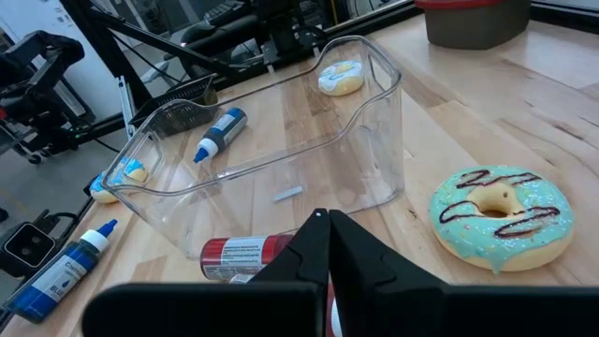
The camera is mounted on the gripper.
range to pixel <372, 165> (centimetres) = 24
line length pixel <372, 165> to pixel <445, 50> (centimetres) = 35
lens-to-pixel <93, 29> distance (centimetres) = 61
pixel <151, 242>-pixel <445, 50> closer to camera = pixel <151, 242>
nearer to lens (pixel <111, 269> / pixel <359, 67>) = pixel <111, 269>
